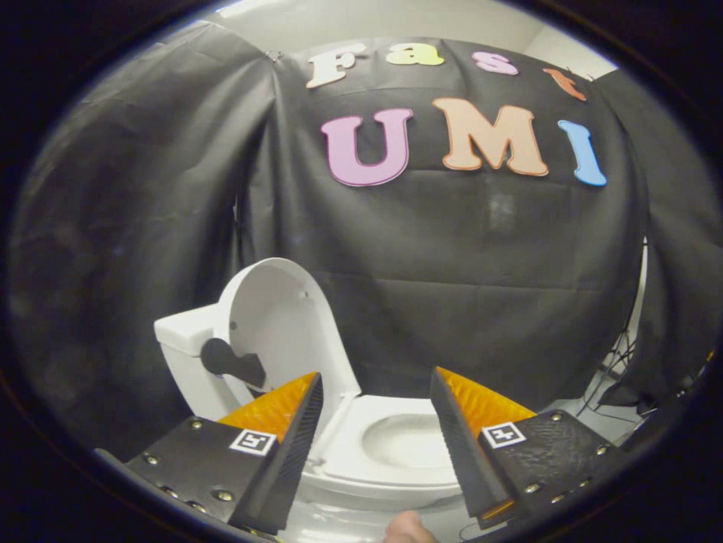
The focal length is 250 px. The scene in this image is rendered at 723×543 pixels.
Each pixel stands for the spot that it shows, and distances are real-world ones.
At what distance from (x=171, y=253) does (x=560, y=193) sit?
3.040 ft

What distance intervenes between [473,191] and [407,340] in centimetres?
39.4

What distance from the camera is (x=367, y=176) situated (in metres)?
0.505

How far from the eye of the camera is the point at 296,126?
551mm

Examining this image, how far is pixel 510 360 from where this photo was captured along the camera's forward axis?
1.520 ft

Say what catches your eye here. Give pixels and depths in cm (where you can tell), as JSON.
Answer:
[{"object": "bowl", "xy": [404, 442], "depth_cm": 33.2}, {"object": "seat", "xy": [379, 471]}, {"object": "tank", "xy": [181, 332]}]

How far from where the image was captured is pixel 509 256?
17.75 inches

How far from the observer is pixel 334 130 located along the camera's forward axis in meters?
0.518

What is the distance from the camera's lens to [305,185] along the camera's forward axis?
0.555 meters

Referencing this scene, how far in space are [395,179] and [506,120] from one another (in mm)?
362

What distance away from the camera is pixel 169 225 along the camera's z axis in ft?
1.443

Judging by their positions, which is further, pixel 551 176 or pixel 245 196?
pixel 245 196

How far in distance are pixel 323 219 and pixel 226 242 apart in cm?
25.9

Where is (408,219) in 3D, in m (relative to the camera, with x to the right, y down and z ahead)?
(0.095, -0.123, 0.487)

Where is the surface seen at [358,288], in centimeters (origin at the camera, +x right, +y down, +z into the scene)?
(-0.6, 4.3, 54.2)

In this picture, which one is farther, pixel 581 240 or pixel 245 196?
pixel 245 196

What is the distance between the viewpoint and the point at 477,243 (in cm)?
45.7
